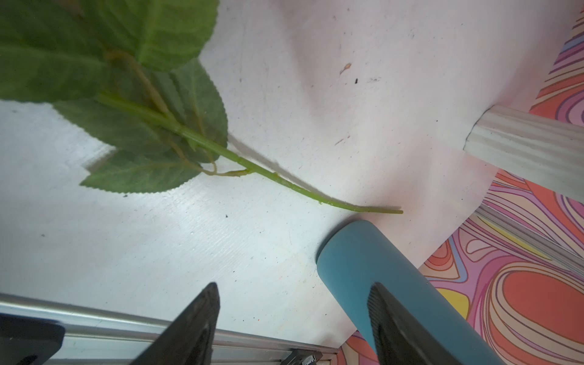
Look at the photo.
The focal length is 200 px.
Prompt: Suppose a cable pulls the thin flower stem seen at 112,100 and the smooth matte blue vase seen at 359,259 toward the lens at the same speed. Does the thin flower stem seen at 112,100 arrive first? Return JSON.
Response: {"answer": "yes"}

Prompt: A time-of-flight sensor at the camera times light round trips. Which gives the shorter round trip: the thin flower stem seen at 112,100 or the smooth matte blue vase seen at 359,259? Return JSON.
Response: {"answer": "the thin flower stem"}

Prompt: Which gripper side, left or right, should face away from the smooth matte blue vase seen at 359,259 for a sideways push, as the camera sees it? Return JSON.
Response: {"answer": "left"}

Prompt: Would nudging the thin flower stem seen at 112,100 leftward in the camera's view give it more room from the smooth matte blue vase seen at 359,259? Return JSON.
Response: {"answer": "yes"}

Prompt: Reading the image line by line, starting at the top like a page of text, which of the smooth matte blue vase seen at 359,259 or the thin flower stem seen at 112,100 comes later? Return JSON.
Response: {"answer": "the smooth matte blue vase"}

Prompt: To spot the thin flower stem seen at 112,100 near the end of an edge-to-edge sweep of the photo, should the sweep begin at the right or left edge? Return JSON.
Response: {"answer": "right"}

